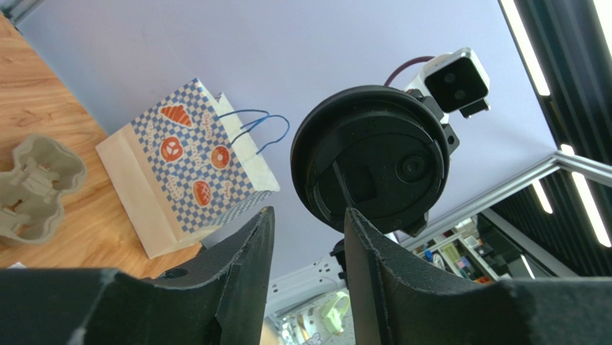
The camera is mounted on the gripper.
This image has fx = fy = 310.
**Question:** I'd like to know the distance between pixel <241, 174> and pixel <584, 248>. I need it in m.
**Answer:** ~4.358 m

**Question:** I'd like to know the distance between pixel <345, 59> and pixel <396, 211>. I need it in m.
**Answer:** ~0.649 m

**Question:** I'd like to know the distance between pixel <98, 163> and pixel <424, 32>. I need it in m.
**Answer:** ~0.804 m

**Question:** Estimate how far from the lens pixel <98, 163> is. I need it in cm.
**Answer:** ~66.2 cm

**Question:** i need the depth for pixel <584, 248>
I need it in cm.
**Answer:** ~344.3 cm

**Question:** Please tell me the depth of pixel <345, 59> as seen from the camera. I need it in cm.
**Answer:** ~76.1 cm

